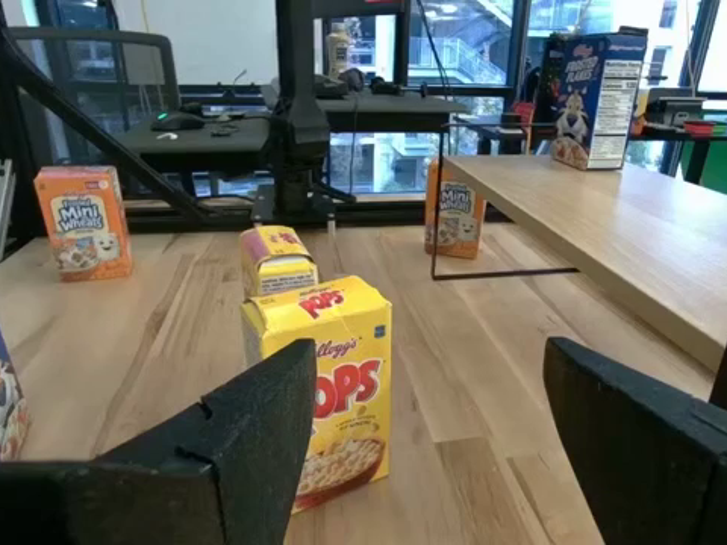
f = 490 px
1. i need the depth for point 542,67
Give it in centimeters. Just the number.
213.7
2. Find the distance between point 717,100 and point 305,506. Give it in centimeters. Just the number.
435.2
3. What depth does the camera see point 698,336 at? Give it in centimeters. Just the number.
19.0
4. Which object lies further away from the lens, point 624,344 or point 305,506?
point 624,344
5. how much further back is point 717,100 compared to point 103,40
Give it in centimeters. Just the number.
194.7
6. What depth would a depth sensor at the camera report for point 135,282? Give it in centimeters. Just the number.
57.8
